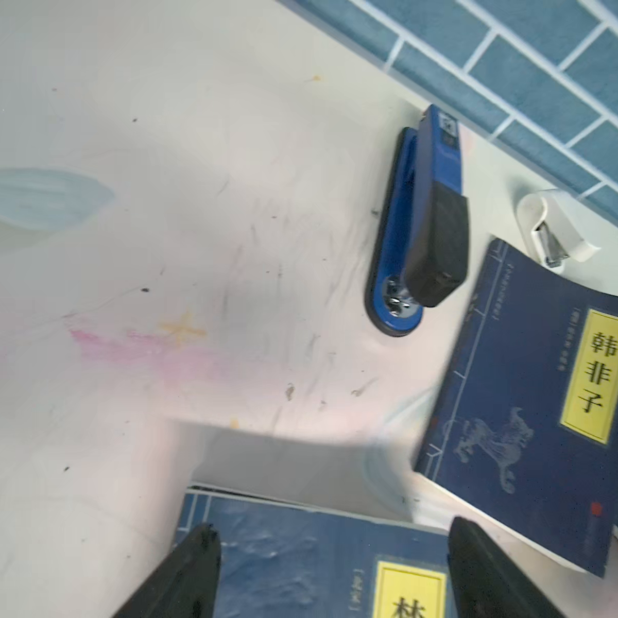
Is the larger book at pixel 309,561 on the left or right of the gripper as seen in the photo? The answer is left.
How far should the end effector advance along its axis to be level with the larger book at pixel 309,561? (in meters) About 0.030 m.
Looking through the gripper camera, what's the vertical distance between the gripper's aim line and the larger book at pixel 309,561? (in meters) Target offset 0.064 m down.
